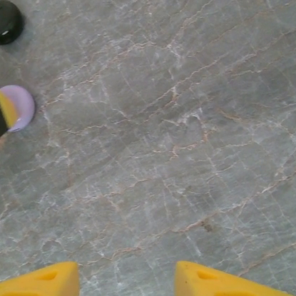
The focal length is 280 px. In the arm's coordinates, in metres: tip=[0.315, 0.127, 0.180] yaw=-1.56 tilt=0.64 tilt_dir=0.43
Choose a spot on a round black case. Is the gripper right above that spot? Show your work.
Round black case: pixel (1, 21)
Going straight down, the gripper lands at: (180, 230)
Error right in the image: about -0.186 m
Error up in the image: about 0.223 m
Image right, in the arm's axes = (cos(yaw), sin(yaw)) = (cos(-1.56), sin(-1.56)) = (0.011, -1.000)
Image up, in the arm's axes = (-sin(yaw), cos(yaw)) = (1.000, 0.011)
Move = error right * image right + error up * image up = -0.186 * (0.011, -1.000) + 0.223 * (1.000, 0.011) = (0.221, 0.188) m
Target = tip + move = (0.315, 0.127) + (0.221, 0.188) = (0.536, 0.315) m
Distance to move = sqrt(0.221^2 + 0.188^2) = 0.290 m
Lined up (within 0.02 m)? 0.290 >= 0.02, so no
